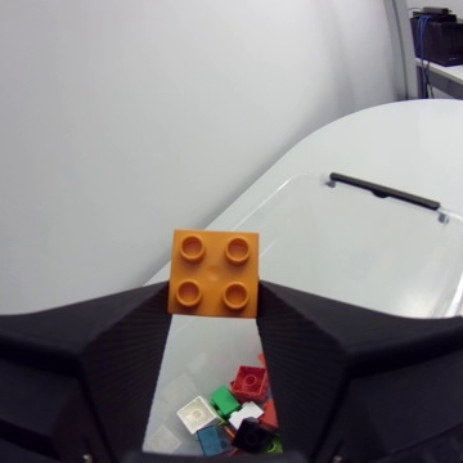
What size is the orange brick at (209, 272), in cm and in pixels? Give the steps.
Physical size ≈ 3.0 cm
Edges: (169, 270), (257, 275)
Apparent size = √((257 - 169)² + (275 - 270)²) = 88 px
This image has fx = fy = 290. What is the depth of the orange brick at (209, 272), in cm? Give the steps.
Depth = focal length · physical size / apparent size = 290 · 3.0 / 88 = 9.9 cm
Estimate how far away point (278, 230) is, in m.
0.272
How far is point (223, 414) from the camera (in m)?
0.247
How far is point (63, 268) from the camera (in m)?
0.397
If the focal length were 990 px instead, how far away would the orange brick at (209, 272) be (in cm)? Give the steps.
Depth = focal length · physical size / apparent size = 990 · 3.0 / 88 = 33.8 cm
